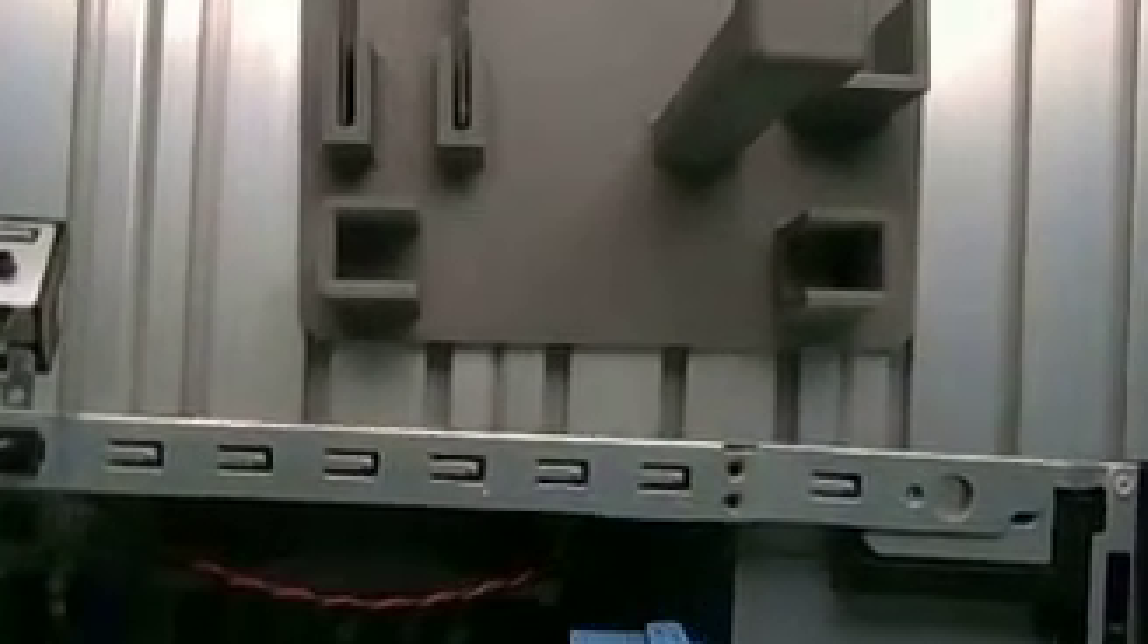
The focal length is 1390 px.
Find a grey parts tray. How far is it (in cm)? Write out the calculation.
Pixel: (614, 68)
Edges: (307, 19), (927, 24)
Span in pixels = √((927 − 307)² + (24 − 19)²) = 620 px
True span ≈ 20.0 cm
Depth = focal length × true span ÷ span in pixels = 1390 × 20.0 ÷ 620 = 44.8 cm
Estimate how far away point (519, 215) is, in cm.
45.9
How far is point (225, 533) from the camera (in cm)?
30.0
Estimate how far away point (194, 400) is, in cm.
45.6
